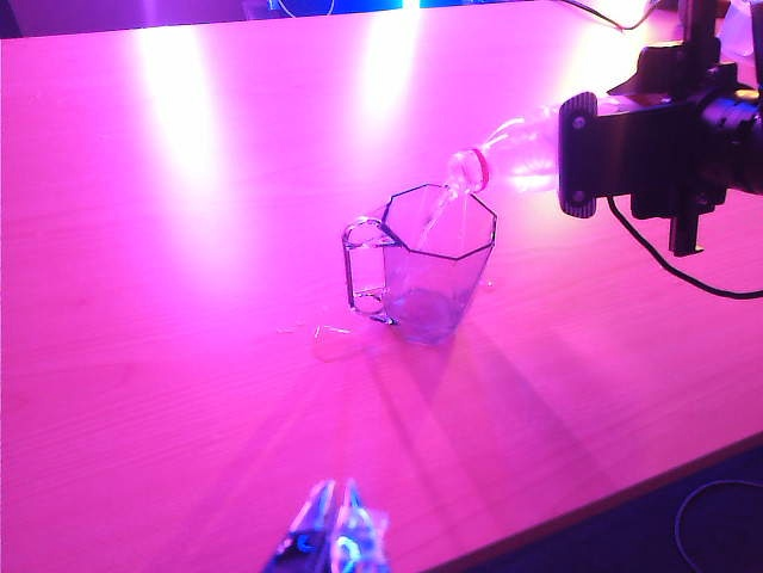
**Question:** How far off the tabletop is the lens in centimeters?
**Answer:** 34.2cm

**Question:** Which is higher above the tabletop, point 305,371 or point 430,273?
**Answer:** point 430,273

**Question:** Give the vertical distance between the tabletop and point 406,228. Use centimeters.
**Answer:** 8.0cm

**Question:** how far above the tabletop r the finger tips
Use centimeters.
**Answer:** 24.6cm

